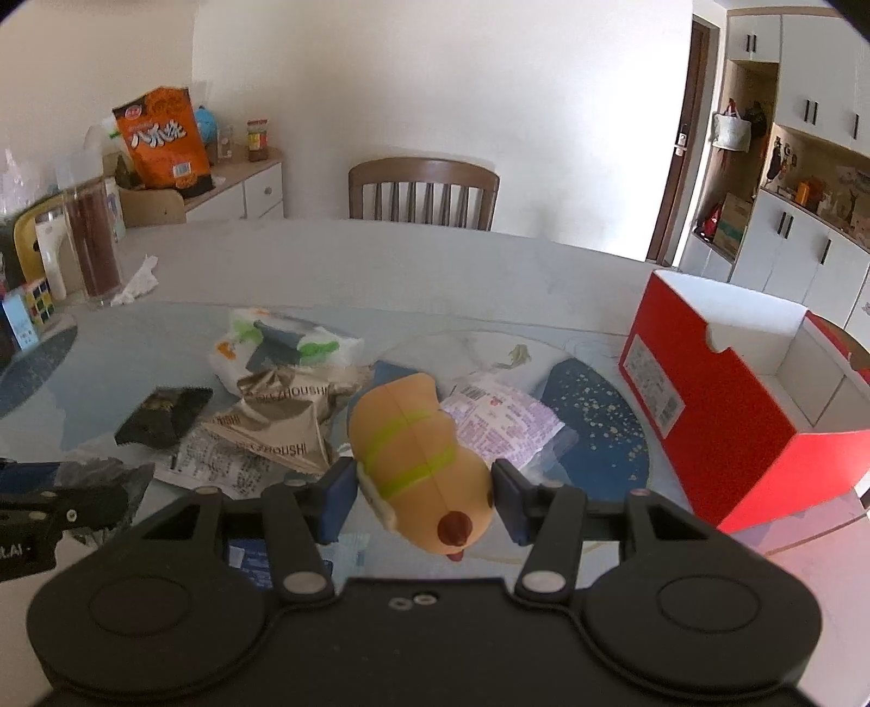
With the gripper camera fixed, should the red box at <753, 398> be shifted right or left to centre it horizontally? Answer: left
The red box at <753, 398> is fixed in place; which horizontal direction should the brown wrapper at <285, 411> be shifted to reach it? Answer: right
Toward the red box at <753, 398>: must the plush toy shift left or right in the frame? Answer: right
From what you can see, is the plush toy too wide to fit between fingers opened to 9 centimetres? Yes or no? Answer: No.
From the camera's point of view, does the brown wrapper need to move closer or farther to get to the plush toy? Answer: closer
